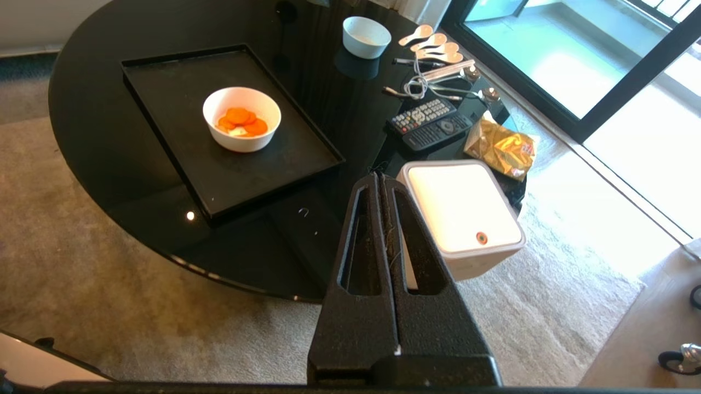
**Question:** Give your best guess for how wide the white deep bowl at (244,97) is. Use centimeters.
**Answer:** 12.0

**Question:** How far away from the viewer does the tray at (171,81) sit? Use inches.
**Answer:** 24.9

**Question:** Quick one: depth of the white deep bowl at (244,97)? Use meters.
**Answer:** 0.603

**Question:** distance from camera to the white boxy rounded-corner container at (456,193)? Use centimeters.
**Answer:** 49.9

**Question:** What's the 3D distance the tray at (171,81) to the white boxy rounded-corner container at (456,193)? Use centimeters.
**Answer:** 53.5

